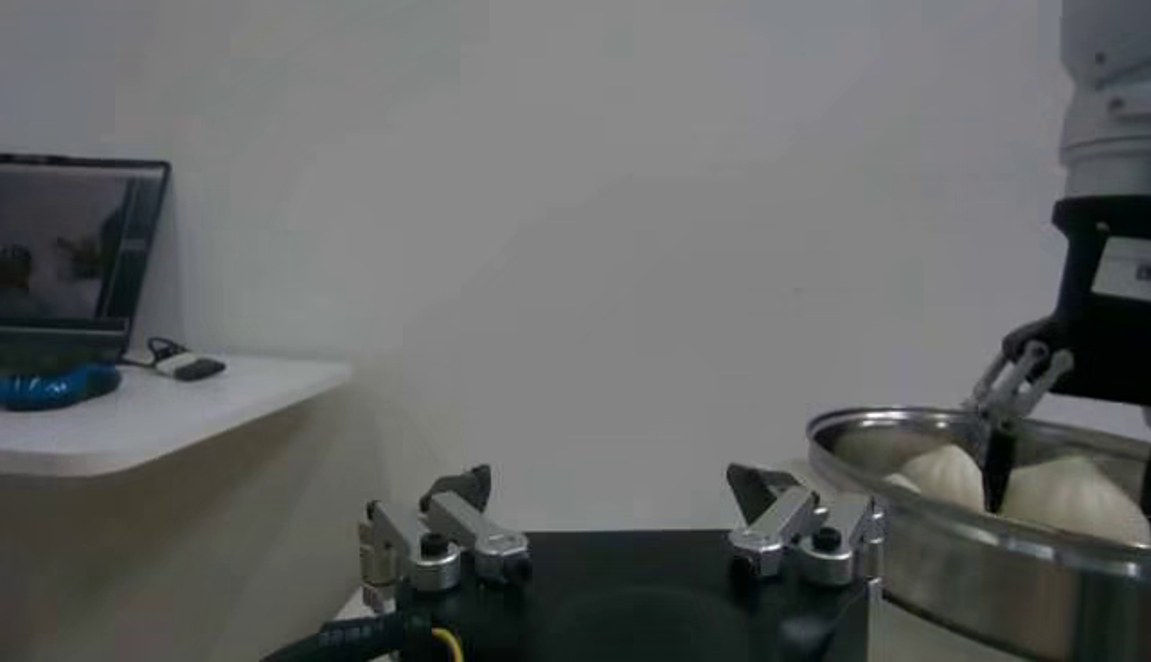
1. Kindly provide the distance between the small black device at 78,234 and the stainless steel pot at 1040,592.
Roughly 100.4 centimeters in a straight line.
